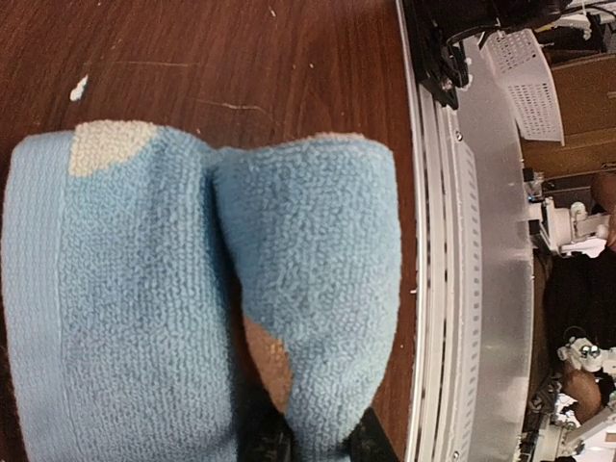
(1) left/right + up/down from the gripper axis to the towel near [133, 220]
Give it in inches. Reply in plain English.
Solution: Slide 1.7 inches left and 2.5 inches up.
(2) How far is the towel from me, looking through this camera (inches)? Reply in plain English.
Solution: Roughly 2.6 inches from the viewpoint.
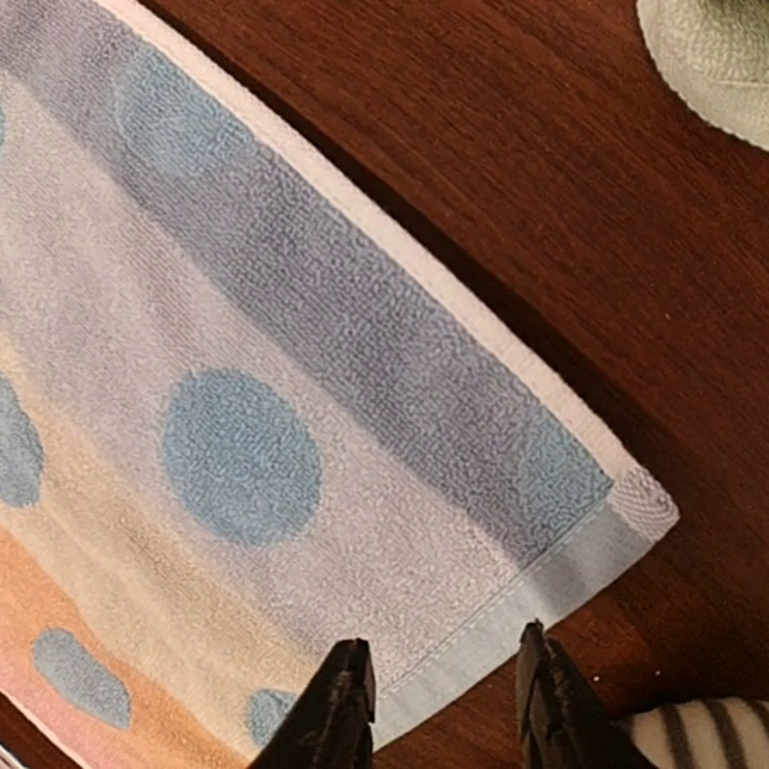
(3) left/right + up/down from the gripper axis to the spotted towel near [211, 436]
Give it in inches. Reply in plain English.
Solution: Slide 2.3 inches left and 0.6 inches up.
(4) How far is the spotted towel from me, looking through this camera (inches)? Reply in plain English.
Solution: Roughly 5.3 inches from the viewpoint.
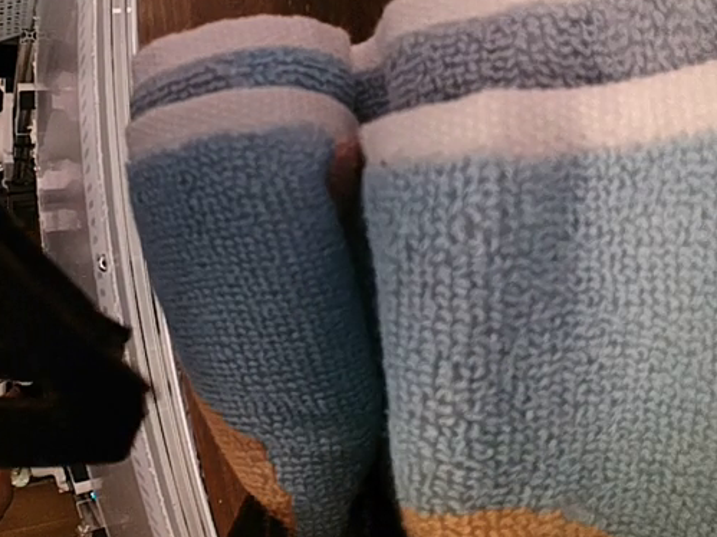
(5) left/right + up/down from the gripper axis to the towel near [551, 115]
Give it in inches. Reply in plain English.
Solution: Slide 0.9 inches right and 3.1 inches up.
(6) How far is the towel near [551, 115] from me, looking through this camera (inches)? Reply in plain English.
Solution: Roughly 1.7 inches from the viewpoint.
